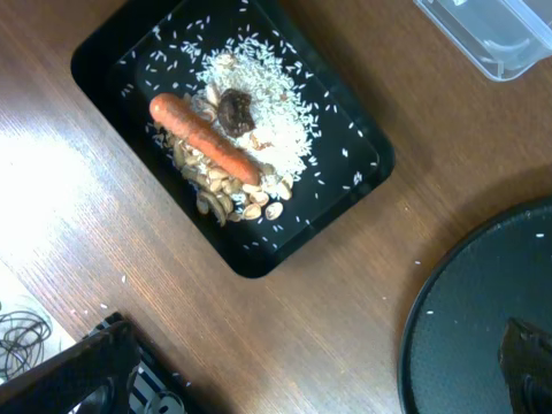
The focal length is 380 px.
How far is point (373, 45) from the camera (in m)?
0.363
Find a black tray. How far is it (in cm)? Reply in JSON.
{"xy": [253, 243], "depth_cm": 38.5}
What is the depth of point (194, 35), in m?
0.366
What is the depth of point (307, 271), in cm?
38.8
